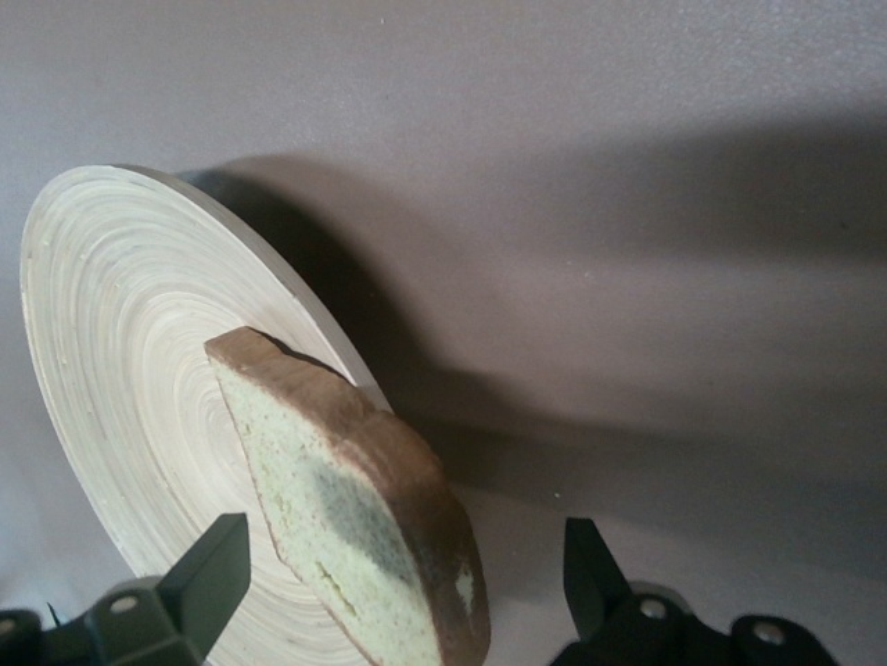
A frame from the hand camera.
If the plate at (111,319) had to be moved to sit on the centre marker, should it go right or left? Right.
Would pulling the plate at (111,319) to the right bring it closer to the centre of the photo? Yes.
